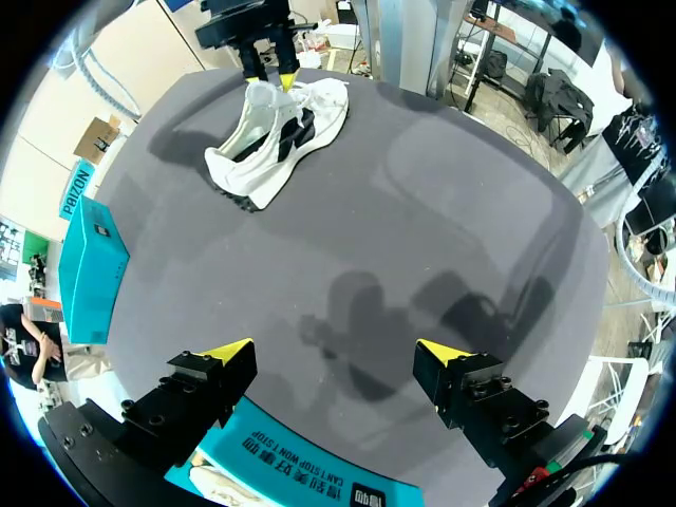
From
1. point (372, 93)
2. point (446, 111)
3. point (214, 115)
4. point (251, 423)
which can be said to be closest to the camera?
point (251, 423)

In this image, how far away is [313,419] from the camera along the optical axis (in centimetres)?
25.5

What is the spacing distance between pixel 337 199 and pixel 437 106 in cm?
29.8

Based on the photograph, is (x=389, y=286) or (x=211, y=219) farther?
(x=211, y=219)

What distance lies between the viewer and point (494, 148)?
30.3 cm

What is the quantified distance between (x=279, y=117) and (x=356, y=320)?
0.942 feet

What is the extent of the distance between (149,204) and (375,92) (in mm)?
578

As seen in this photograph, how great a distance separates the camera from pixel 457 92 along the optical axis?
122.0cm

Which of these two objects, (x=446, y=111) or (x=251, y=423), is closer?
(x=251, y=423)

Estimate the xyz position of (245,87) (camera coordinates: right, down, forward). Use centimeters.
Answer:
(-24.5, -46.2, 43.4)

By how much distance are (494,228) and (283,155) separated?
33.4cm

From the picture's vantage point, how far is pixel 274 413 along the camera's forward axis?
0.263 meters

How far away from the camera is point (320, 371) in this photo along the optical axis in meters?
0.271

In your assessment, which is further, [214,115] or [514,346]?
[214,115]

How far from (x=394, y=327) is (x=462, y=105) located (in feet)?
5.755

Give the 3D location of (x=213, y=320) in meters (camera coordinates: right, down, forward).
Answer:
(-0.193, 0.098, 0.306)

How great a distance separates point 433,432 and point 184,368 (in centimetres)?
33.3

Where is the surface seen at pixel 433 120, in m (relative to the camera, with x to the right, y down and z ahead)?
(0.181, -0.255, 0.330)

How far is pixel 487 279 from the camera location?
0.867ft

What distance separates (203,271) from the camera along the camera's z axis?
0.326m

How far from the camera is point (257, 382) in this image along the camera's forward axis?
0.276 m

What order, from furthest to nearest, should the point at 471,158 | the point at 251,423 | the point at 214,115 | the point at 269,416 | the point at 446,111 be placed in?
1. the point at 214,115
2. the point at 446,111
3. the point at 471,158
4. the point at 269,416
5. the point at 251,423

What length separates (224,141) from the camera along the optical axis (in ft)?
1.277
